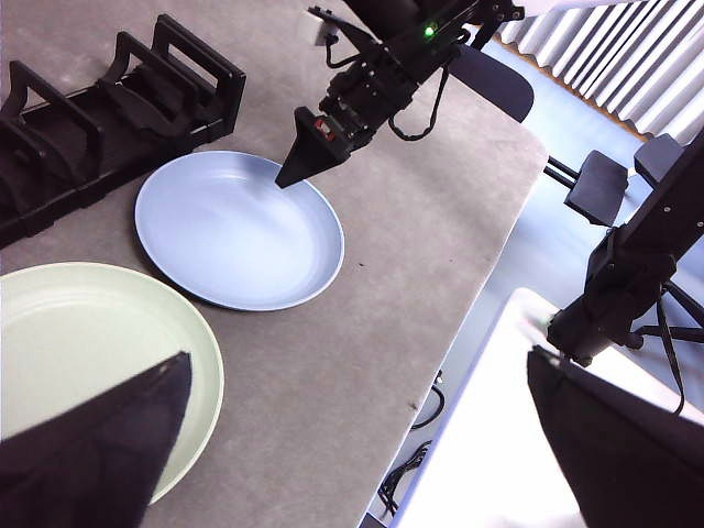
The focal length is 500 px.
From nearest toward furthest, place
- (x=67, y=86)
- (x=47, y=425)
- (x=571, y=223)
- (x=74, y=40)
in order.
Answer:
(x=47, y=425), (x=67, y=86), (x=74, y=40), (x=571, y=223)

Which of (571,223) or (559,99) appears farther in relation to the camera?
(559,99)

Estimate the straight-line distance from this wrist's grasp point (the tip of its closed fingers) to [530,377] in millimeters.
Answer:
45

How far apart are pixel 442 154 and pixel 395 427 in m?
0.433

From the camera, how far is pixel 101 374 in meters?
0.375

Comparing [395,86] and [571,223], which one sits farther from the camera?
[571,223]

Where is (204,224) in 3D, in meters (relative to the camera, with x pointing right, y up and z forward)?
(-0.154, 0.039, 0.493)

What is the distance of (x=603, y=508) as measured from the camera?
10.1 cm

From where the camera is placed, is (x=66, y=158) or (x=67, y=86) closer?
(x=66, y=158)

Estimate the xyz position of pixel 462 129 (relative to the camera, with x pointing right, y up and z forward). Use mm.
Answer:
(163, 217, 799)

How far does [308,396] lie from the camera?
42.9 cm

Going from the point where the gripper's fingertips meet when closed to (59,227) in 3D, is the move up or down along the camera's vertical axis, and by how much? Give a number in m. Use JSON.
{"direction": "up", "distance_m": 0.060}

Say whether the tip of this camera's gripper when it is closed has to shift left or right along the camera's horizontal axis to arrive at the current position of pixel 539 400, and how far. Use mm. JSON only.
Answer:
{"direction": "right", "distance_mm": 45}

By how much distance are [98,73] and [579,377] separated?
62.0 cm

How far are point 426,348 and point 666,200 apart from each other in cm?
25.3

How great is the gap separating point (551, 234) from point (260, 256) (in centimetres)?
186.2

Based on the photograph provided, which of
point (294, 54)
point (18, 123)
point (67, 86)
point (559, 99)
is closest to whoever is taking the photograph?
point (18, 123)

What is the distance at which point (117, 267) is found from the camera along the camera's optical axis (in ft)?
1.327

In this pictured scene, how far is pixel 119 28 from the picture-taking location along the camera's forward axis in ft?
2.059

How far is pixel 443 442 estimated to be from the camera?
1.485ft

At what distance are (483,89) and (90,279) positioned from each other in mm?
1494

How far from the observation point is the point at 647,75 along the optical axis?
281.5 cm

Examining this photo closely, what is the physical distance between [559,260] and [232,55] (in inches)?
66.26

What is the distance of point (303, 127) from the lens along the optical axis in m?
0.473

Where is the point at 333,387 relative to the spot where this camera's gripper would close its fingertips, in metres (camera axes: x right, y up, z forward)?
(-0.023, -0.082, 0.310)

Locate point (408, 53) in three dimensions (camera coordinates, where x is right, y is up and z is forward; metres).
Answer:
(0.042, 0.182, 0.432)

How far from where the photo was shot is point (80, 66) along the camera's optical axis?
56.2 centimetres
